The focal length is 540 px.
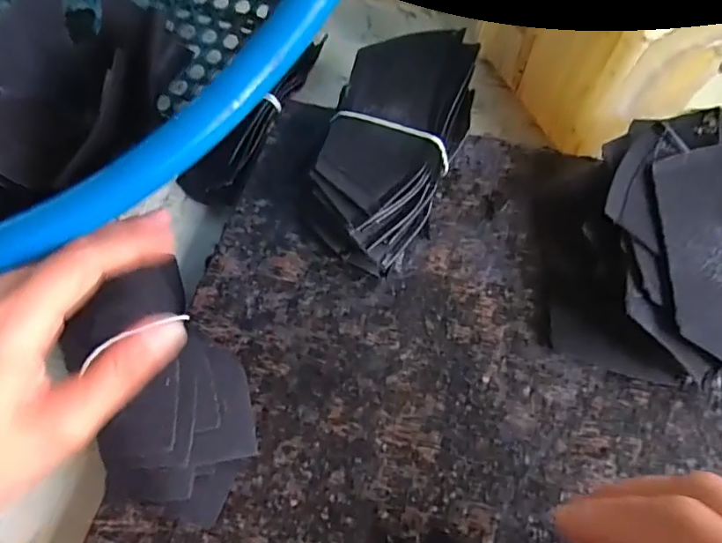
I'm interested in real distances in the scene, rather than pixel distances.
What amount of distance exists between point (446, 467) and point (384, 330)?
3.07 inches

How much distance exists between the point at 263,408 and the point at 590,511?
6.42 inches

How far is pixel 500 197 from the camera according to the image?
0.334m

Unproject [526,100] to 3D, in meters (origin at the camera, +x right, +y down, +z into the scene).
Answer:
(0.114, -0.119, 0.377)

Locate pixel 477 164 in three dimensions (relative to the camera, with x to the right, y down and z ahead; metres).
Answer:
(0.074, -0.068, 0.344)

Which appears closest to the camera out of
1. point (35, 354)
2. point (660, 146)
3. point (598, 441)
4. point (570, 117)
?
point (35, 354)

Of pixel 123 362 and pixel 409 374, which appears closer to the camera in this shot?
pixel 123 362

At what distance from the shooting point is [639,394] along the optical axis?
28.0 centimetres

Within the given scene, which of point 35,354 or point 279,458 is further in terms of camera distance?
point 279,458

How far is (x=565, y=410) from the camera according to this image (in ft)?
0.915

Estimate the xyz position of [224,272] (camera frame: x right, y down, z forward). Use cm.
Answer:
(-8.1, 0.1, 32.1)

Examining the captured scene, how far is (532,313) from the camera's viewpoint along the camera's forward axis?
302 millimetres

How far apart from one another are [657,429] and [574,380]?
0.045m

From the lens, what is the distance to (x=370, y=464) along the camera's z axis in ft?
0.892

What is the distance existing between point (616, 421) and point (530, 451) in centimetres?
4.7

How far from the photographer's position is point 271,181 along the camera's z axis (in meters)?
0.350

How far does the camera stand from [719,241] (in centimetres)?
28.2

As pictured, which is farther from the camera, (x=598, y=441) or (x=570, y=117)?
(x=570, y=117)

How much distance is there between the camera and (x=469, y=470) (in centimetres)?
26.9

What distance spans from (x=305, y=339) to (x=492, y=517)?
0.130 meters

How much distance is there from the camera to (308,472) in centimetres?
27.2

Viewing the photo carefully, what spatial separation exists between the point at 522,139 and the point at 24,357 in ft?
1.066

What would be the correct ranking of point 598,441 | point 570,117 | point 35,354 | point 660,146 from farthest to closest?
point 570,117
point 660,146
point 598,441
point 35,354
